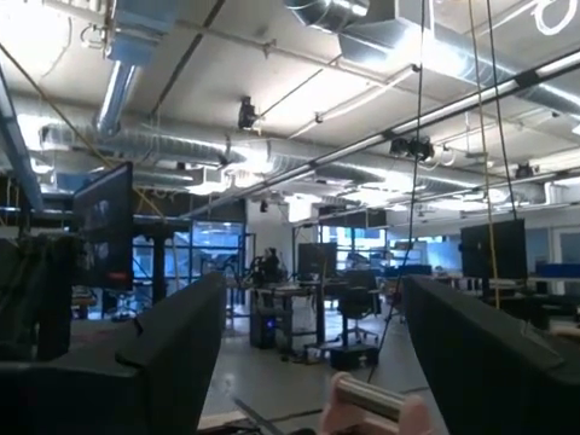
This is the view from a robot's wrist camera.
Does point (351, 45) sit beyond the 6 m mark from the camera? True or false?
False
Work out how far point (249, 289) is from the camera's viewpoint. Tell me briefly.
Roughly 4.99 m from the viewpoint.
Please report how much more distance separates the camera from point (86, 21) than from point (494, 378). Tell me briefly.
Something like 2.70 m.
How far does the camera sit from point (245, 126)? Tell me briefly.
Maybe 4.44 m.
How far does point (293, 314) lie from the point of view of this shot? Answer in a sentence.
Point (293, 314) sits about 4.86 m away.
